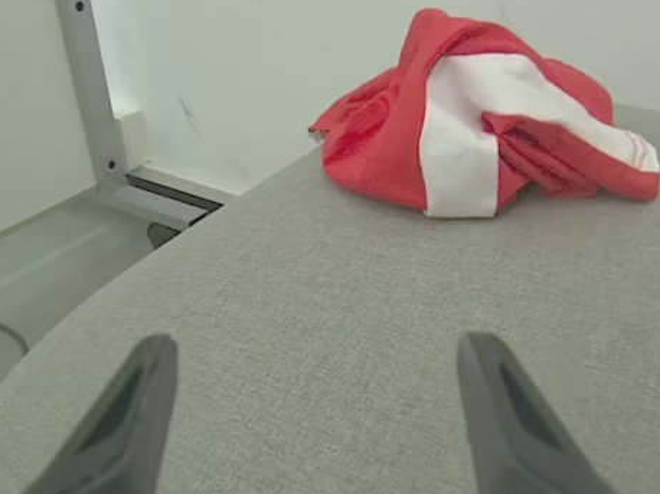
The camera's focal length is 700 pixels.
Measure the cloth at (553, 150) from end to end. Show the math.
Real size ~ 17.7 cm
Edges: (362, 86), (657, 185)
Size in pixels = sqrt((657 - 362)**2 + (185 - 86)**2) = 311 px
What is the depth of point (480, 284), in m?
0.32
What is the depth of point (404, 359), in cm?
29.2
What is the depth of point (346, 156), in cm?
40.5
